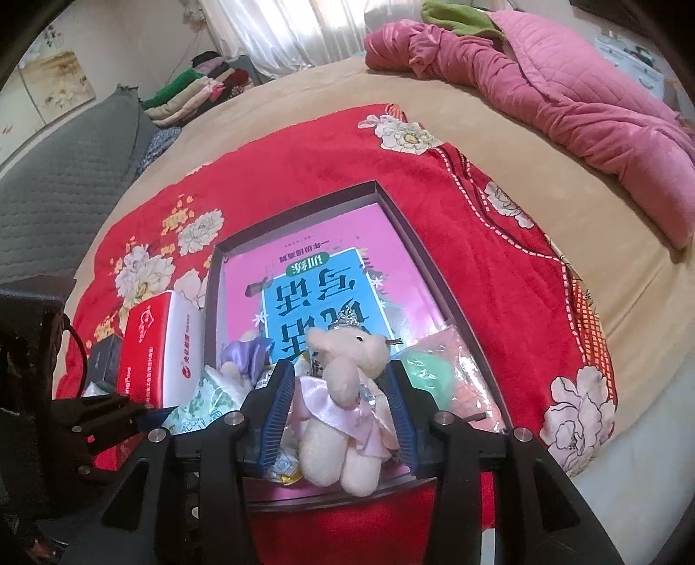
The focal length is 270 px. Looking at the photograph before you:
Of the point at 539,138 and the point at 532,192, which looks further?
the point at 539,138

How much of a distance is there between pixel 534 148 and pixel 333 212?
1.264 ft

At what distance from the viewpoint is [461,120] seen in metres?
0.423

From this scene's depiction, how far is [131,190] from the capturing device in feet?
2.720

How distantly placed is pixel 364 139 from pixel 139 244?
529 millimetres

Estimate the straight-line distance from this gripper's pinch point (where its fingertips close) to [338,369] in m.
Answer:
0.009

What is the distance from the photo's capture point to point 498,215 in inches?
10.10

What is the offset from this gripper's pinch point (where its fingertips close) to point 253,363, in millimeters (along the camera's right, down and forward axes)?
(-73, 17, 74)

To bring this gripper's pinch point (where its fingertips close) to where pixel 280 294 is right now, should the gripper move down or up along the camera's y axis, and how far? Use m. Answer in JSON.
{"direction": "up", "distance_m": 0.040}

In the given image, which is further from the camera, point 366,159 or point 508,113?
point 508,113

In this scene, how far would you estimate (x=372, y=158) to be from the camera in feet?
1.176

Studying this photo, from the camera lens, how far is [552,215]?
24.8 cm

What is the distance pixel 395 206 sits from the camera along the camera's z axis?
0.884 feet

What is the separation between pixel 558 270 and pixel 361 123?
0.455 meters

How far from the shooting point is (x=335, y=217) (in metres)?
0.320

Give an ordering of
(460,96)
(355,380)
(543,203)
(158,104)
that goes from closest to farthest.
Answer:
(355,380), (543,203), (460,96), (158,104)

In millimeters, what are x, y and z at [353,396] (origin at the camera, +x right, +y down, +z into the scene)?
(5, 44, 114)

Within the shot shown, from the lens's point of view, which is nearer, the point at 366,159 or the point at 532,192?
the point at 532,192

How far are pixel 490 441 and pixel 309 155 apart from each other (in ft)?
1.541

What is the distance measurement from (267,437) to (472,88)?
884 millimetres

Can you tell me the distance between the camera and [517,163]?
1.037 ft

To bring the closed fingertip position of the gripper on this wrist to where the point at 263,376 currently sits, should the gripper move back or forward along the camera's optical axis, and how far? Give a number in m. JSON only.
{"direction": "forward", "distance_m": 0.078}

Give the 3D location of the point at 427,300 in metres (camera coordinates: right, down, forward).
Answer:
(0.076, 0.003, 0.233)

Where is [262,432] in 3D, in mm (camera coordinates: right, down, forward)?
(-25, 43, 75)

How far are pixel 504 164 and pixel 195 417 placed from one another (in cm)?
47.4

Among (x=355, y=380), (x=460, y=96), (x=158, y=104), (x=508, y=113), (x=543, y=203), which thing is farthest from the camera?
(x=158, y=104)

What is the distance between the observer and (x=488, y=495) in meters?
0.135
